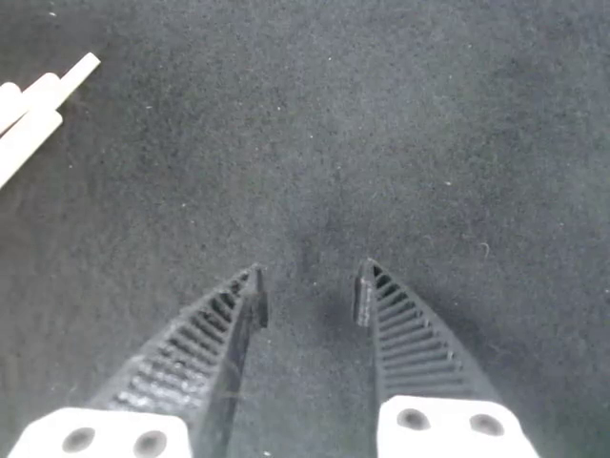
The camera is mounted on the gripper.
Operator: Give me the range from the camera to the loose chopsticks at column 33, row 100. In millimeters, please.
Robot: 158 mm
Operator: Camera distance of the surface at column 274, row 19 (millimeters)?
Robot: 156 mm
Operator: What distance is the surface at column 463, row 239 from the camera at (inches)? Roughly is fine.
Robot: 6 in
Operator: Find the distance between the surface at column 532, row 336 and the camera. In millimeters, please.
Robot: 137 mm
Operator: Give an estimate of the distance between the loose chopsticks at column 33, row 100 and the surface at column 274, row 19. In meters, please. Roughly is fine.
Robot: 0.09 m
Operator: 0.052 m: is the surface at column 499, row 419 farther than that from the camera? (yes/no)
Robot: yes
